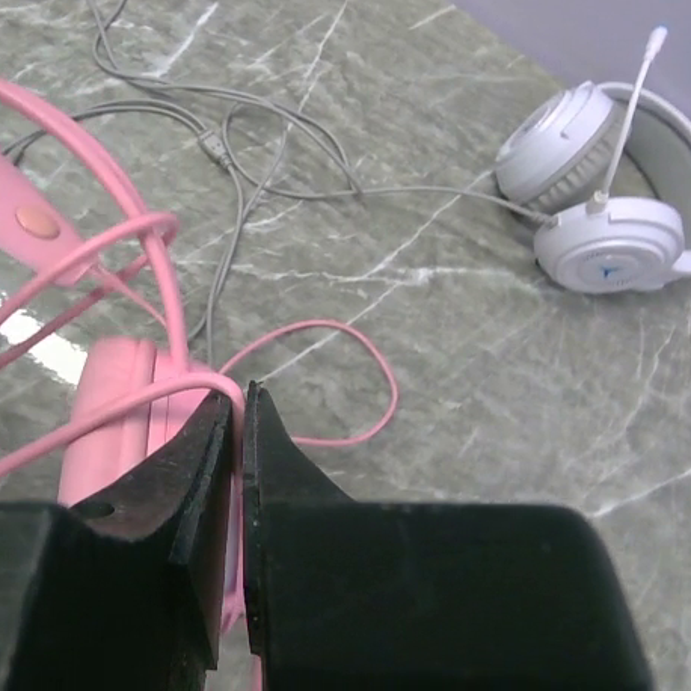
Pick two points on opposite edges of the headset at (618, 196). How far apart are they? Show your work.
True span ≈ 16.7 cm
Opposite edges: (574, 89), (657, 288)
Span in pixels = √((657 - 574)² + (288 - 89)²) = 216 px
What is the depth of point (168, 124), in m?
0.463
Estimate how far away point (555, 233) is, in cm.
43.9
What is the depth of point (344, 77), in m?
0.514
